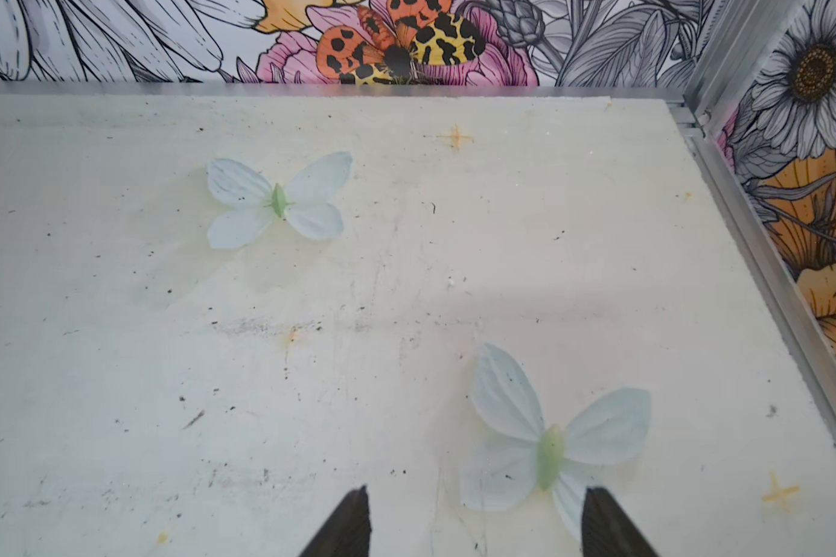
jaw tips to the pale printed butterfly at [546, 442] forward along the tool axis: 10 centimeters.
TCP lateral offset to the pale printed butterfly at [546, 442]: Right by 4 centimeters.
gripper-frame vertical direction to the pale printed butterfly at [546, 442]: Down.
